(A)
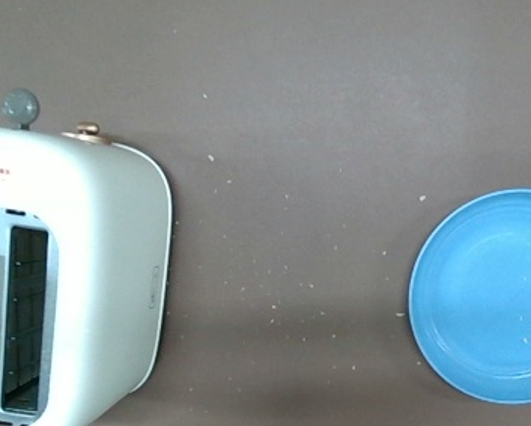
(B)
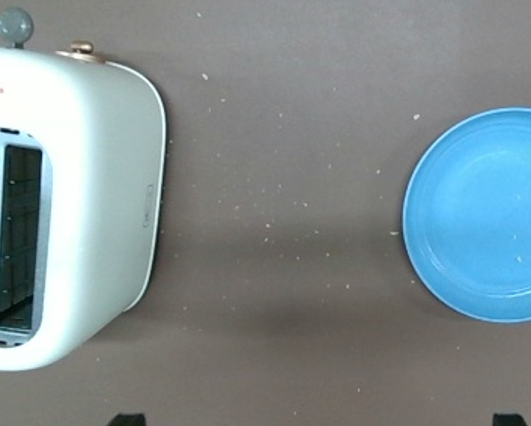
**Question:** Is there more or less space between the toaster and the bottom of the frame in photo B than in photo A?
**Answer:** more

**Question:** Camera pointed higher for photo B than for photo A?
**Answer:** no

